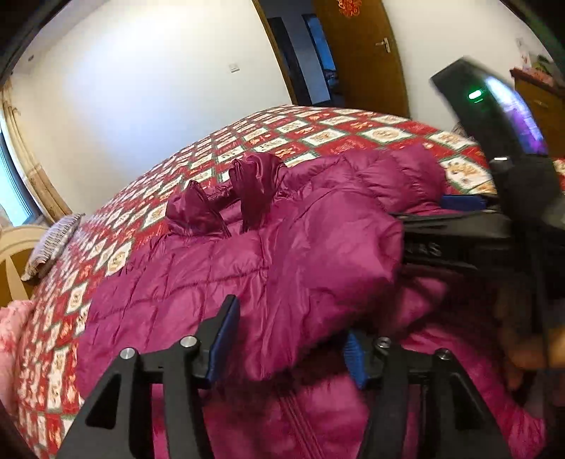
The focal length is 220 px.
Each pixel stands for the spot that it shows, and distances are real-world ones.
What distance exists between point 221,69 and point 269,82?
484mm

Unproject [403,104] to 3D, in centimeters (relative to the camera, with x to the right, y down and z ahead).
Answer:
(111.1, -130.2, 151.8)

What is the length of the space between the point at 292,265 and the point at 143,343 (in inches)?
5.10

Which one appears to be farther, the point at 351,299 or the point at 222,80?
the point at 222,80

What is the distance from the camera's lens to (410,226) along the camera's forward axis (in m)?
0.103

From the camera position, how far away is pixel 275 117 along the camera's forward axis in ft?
2.390

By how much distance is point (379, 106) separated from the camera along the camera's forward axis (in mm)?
1822

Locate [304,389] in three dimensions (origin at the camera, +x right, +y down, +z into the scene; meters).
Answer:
(0.011, 0.079, 0.097)

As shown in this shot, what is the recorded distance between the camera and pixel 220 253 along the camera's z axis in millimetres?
187

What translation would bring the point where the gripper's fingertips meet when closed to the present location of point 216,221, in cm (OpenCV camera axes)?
(-7.4, -5.8, 9.9)

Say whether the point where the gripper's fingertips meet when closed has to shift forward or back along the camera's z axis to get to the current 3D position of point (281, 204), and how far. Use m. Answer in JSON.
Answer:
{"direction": "forward", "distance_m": 0.114}

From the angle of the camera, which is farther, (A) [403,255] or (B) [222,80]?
(B) [222,80]

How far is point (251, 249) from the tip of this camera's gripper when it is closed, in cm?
6.2

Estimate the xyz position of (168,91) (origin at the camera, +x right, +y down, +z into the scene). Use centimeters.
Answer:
(-102.1, -132.4, 135.3)

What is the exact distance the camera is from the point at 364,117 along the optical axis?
18.13 inches

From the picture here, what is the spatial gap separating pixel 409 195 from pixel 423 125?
12.68 inches

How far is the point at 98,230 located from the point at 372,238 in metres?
0.863

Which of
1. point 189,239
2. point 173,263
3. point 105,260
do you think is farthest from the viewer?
point 105,260

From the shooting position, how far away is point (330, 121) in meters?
0.491

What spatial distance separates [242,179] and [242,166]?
0.049 ft

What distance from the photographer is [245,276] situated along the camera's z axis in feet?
0.510

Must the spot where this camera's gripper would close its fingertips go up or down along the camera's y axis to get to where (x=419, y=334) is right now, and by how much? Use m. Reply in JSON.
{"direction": "down", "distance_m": 0.020}

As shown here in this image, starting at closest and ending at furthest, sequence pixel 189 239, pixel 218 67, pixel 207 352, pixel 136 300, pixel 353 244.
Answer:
pixel 207 352
pixel 353 244
pixel 136 300
pixel 189 239
pixel 218 67

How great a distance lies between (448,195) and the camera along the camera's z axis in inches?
6.50

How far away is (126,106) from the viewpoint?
122.9 centimetres

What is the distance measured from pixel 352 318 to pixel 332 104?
4.113 metres

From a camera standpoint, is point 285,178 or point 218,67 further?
point 218,67
